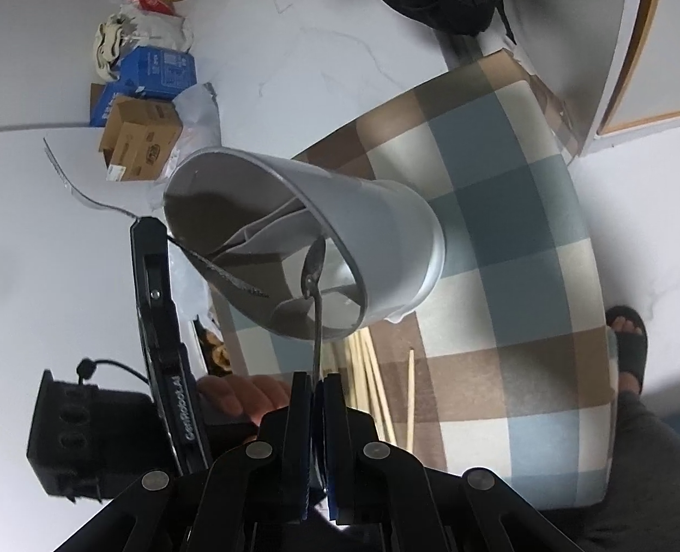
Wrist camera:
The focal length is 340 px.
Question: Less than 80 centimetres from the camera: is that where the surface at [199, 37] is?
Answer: no

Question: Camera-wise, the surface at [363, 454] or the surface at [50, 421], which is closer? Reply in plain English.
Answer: The surface at [363, 454], by the look of it.

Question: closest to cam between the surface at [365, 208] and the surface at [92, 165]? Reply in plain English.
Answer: It's the surface at [365, 208].

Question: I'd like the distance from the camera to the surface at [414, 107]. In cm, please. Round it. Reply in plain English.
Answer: It's 25 centimetres away.

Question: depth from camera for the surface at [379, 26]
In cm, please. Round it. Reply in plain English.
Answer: It's 66 centimetres away.

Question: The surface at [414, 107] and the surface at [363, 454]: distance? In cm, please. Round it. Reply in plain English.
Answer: approx 26 centimetres

